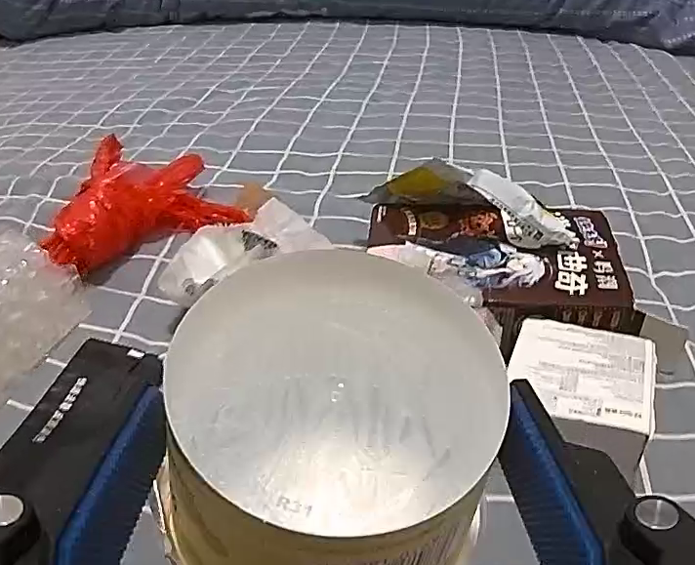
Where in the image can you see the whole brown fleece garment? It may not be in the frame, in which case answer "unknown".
unknown
